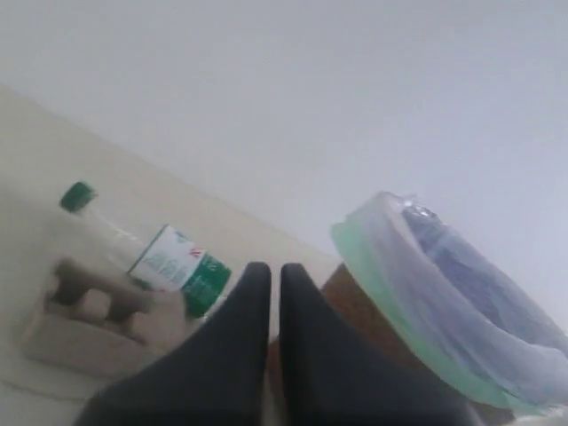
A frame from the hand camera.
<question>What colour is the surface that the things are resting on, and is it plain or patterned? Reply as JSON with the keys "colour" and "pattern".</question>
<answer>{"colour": "off-white", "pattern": "plain"}</answer>
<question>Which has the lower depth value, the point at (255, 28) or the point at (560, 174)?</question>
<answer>point at (255, 28)</answer>
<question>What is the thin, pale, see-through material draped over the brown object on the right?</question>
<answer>It looks like a plastic bag or liner.</answer>
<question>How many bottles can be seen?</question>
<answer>There is one bottle.</answer>
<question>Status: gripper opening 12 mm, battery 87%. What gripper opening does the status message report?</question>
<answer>12 mm</answer>
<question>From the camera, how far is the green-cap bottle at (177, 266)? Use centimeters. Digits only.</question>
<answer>45.3</answer>
